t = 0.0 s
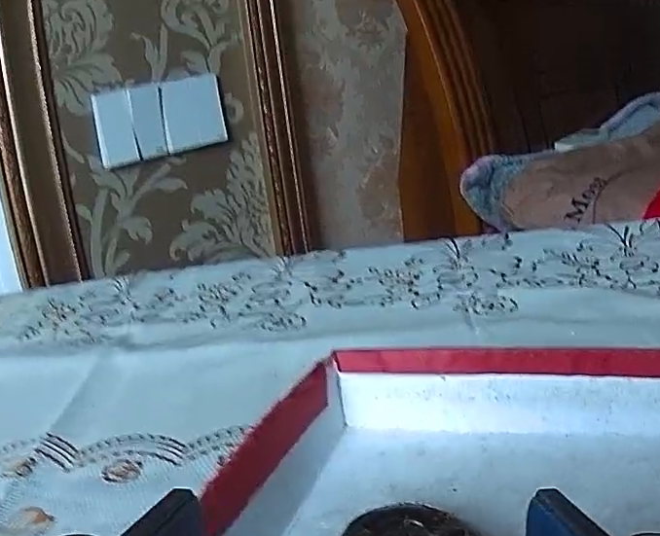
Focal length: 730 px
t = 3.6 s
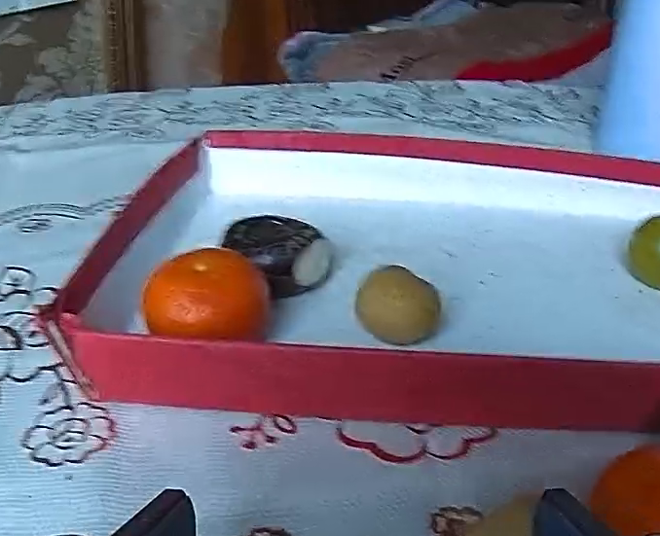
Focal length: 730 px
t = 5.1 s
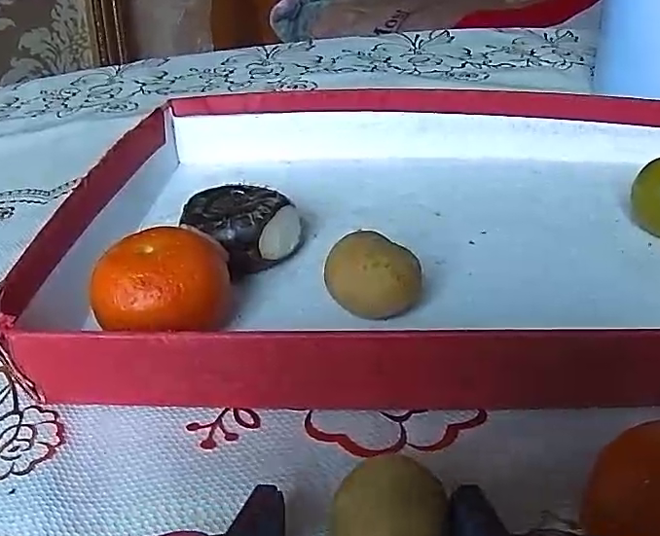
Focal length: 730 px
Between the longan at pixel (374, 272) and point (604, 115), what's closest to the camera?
Pretty sure it's the longan at pixel (374, 272).
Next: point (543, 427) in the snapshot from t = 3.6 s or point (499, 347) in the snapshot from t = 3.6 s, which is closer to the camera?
Point (543, 427) in the snapshot from t = 3.6 s is nearer the lens.
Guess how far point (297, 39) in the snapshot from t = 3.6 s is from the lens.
I'd estimate 1173 mm.
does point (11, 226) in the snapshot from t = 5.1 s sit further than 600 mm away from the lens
Nope.
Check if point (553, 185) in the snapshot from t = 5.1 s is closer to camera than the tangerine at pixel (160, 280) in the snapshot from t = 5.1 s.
Nope.
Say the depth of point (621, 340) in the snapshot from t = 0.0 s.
About 341 mm.
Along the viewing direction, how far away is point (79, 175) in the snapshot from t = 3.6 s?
424 mm.
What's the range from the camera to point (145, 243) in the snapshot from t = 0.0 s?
Approximately 893 mm.
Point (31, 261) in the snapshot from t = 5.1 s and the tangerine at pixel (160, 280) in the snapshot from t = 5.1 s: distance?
50 mm
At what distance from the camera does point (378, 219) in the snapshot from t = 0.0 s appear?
It's roughly 1206 mm from the lens.
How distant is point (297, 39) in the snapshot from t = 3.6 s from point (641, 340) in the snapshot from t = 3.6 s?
Approximately 1005 mm.
